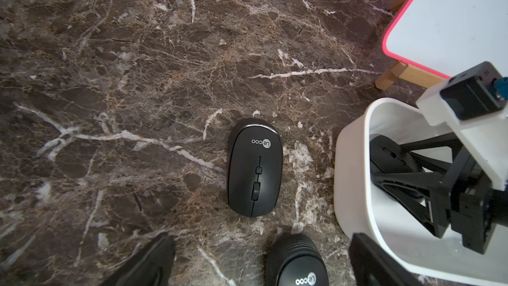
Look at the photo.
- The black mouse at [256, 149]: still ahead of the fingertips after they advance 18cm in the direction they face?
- No.
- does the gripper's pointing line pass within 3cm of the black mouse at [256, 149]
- Yes.
